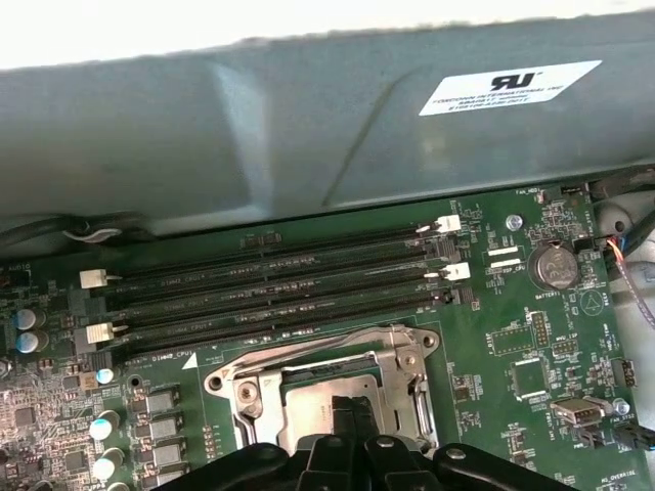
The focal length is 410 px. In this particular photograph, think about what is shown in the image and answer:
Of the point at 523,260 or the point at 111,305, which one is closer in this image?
the point at 111,305

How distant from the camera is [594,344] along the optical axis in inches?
7.57

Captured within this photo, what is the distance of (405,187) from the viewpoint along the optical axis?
16.2 cm

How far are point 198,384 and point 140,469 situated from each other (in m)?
0.040

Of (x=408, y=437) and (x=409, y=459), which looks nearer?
(x=409, y=459)

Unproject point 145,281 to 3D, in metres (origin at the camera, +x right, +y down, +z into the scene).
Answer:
(-0.076, 0.013, 0.167)

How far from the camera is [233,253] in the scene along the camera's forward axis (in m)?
0.174

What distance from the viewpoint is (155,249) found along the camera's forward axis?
0.560 feet

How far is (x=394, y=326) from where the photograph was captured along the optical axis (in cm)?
17.8

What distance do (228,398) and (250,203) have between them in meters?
0.082

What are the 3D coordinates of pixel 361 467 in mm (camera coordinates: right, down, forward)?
(9, 57, 104)

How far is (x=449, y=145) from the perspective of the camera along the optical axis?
112 mm

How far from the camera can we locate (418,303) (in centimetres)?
18.0

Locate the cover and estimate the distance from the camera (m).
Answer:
[404,354], 0.173 m

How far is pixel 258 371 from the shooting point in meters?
0.167

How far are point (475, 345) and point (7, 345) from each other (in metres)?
0.198

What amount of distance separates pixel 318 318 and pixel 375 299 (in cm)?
2.6

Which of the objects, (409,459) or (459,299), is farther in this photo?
(459,299)
